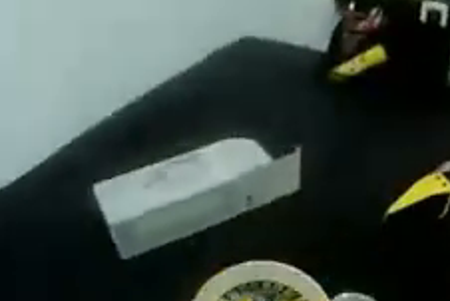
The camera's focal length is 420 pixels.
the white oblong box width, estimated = 4 inches
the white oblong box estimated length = 9 inches
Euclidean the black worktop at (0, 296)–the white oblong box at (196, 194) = 11 inches
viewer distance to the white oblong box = 18 inches
